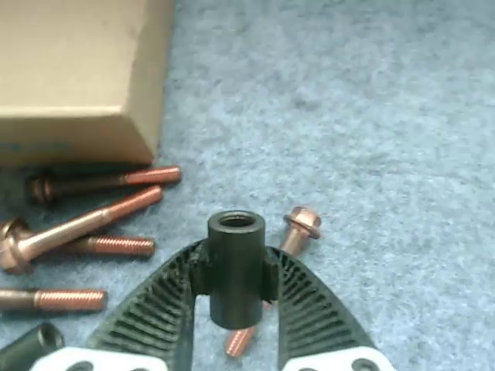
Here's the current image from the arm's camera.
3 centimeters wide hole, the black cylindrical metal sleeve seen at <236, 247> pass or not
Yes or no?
Yes.

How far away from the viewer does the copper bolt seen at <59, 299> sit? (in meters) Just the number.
0.161

